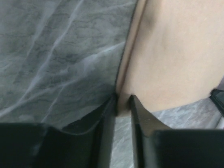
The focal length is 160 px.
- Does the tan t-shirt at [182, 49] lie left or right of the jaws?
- Right, as far as I can tell.
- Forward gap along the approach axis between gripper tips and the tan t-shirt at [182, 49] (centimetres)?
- 5.6 centimetres ahead.
